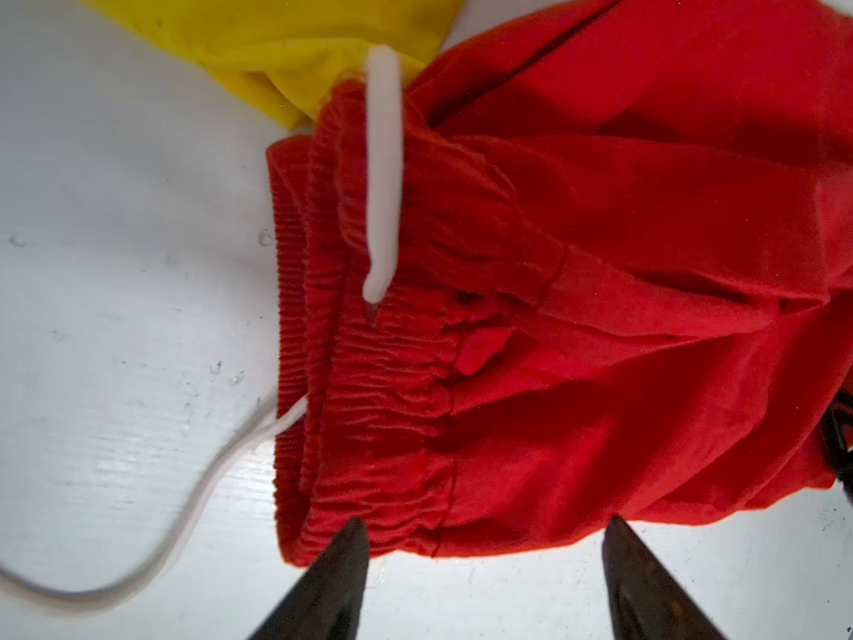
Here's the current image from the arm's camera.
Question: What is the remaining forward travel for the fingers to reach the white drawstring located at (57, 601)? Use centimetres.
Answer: 1.6cm

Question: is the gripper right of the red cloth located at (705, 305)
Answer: No

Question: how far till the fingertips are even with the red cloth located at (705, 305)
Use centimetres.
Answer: 8.9cm

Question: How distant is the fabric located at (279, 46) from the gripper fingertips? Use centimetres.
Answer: 14.0cm

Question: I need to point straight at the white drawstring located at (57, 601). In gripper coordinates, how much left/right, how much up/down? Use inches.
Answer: 5.8in left, then 2.1in down

